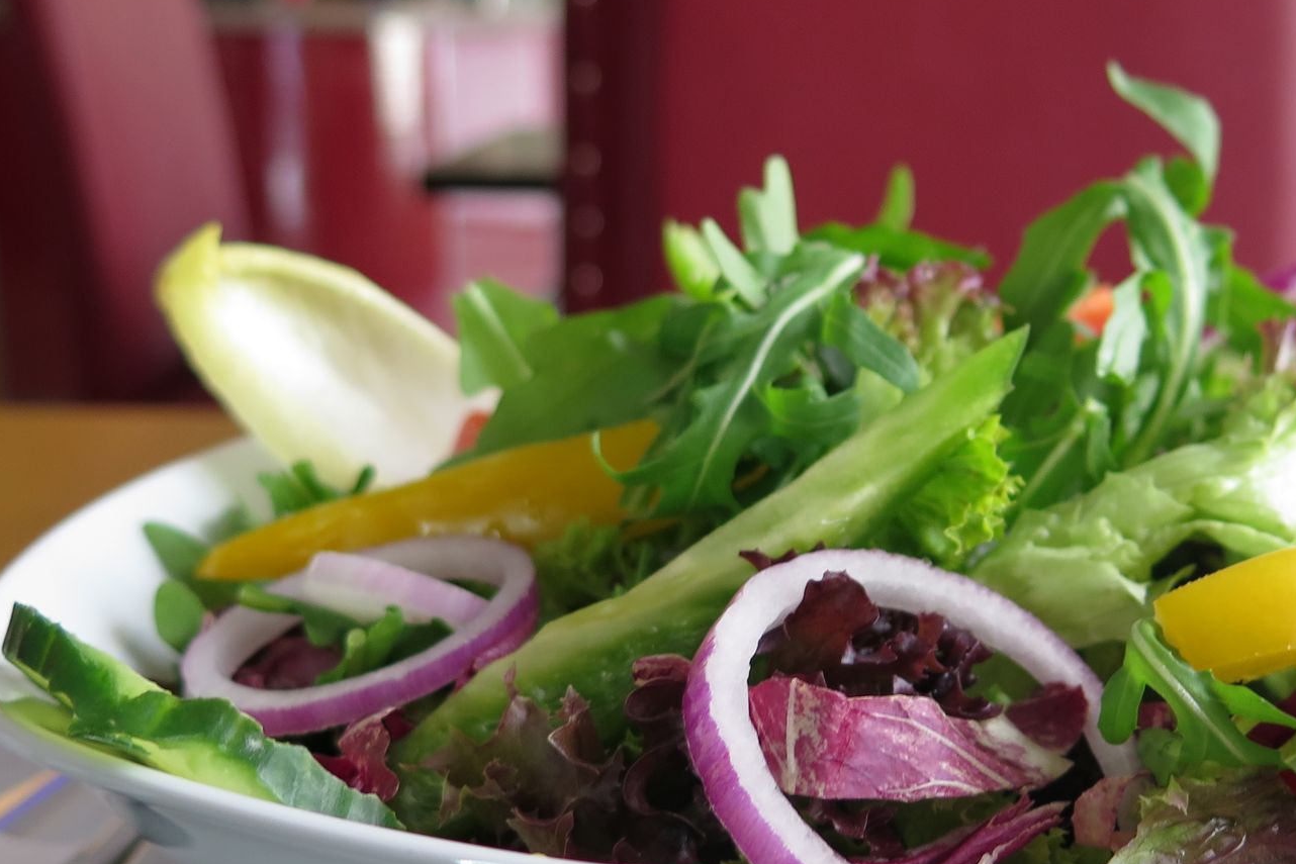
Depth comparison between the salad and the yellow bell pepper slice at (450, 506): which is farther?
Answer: the yellow bell pepper slice
